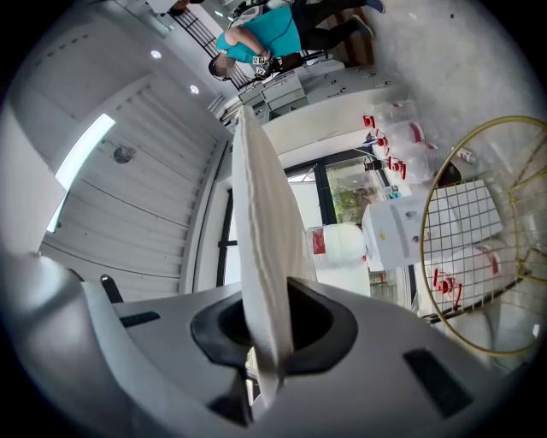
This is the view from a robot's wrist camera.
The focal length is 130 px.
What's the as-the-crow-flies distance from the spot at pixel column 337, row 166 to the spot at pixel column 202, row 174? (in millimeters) 2107 millimeters.
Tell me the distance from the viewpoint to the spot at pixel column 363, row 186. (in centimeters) 152.9 centimeters.
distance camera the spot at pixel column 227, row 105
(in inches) 203.0 inches.
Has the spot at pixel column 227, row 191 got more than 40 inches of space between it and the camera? Yes.
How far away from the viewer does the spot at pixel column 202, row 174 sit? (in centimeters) 196.8 centimeters.
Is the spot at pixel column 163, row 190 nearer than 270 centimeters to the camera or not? Yes.
